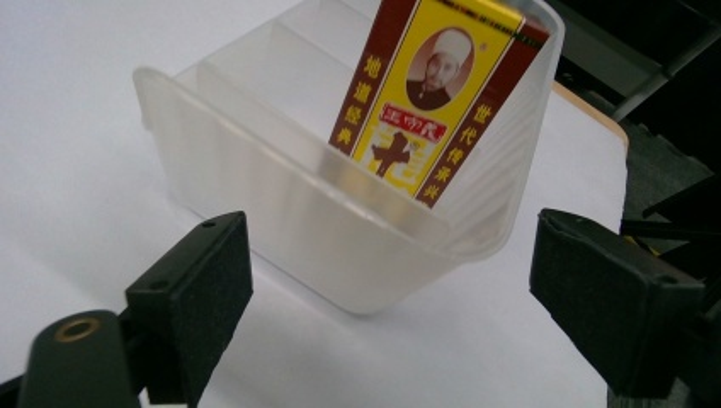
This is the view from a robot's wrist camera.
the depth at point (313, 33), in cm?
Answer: 23.6 centimeters, roughly.
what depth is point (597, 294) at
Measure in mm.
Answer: About 73 millimeters from the camera.
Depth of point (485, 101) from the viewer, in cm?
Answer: Depth: 14.4 centimeters.
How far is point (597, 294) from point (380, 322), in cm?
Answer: approx 13.0 centimeters
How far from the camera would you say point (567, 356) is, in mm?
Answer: I'd estimate 218 millimeters.
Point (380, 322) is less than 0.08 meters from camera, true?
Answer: no
